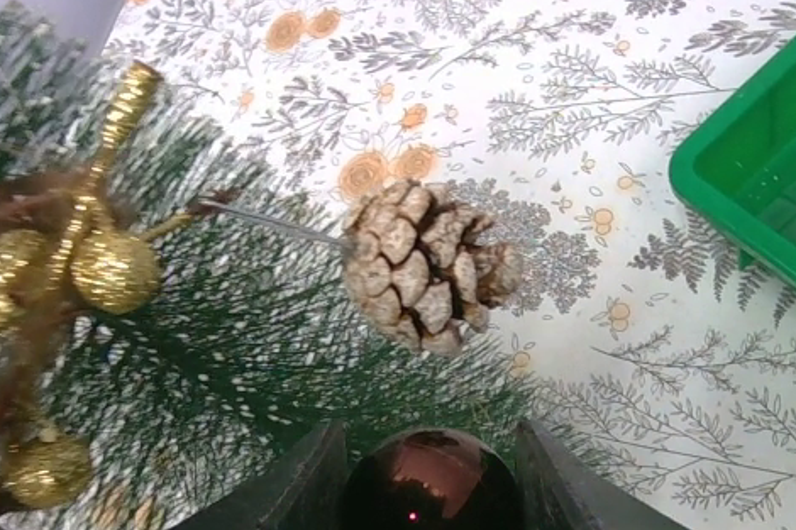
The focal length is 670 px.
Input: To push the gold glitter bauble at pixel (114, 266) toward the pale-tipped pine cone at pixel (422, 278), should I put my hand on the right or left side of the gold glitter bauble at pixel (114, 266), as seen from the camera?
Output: left
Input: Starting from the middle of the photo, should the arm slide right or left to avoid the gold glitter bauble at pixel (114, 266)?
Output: right
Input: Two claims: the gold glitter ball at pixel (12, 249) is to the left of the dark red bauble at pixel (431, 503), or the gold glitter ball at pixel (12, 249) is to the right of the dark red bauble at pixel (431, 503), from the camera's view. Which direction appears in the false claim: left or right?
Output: right
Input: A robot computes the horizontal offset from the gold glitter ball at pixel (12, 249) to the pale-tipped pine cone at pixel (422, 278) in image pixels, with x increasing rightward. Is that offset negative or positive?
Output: positive
